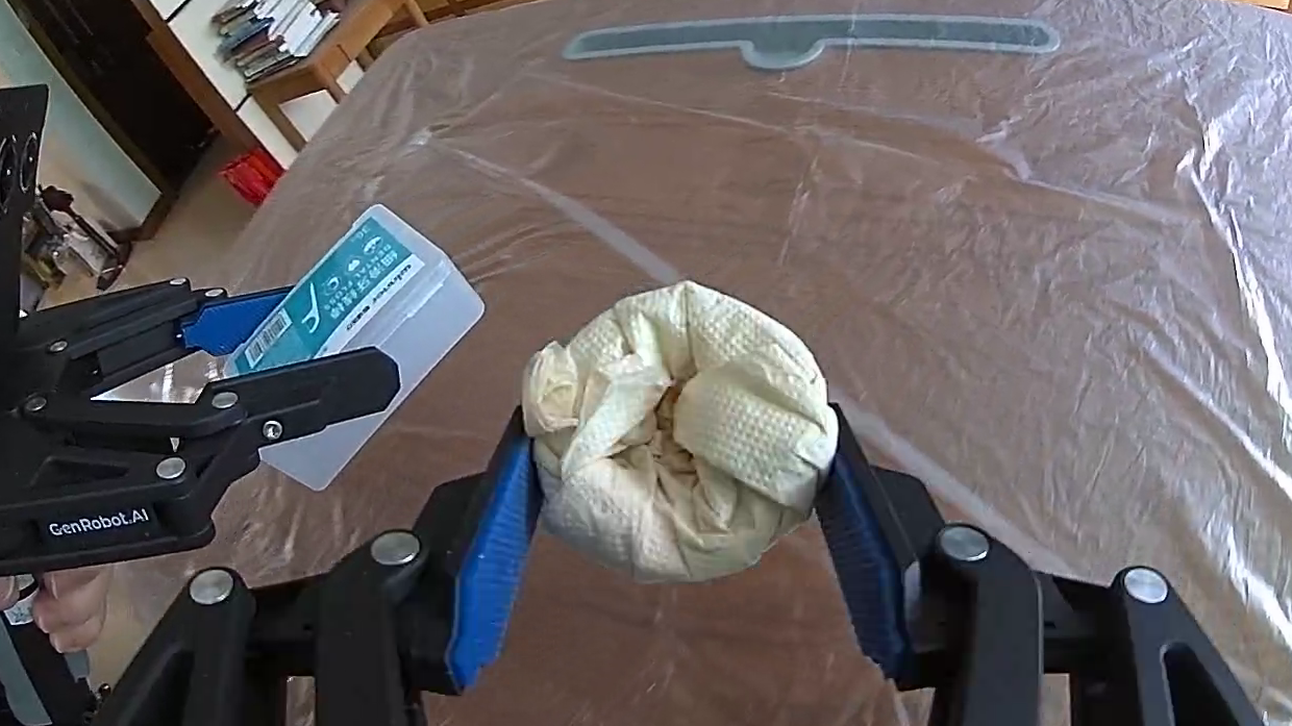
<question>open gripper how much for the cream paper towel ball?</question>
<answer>5.0 centimeters</answer>
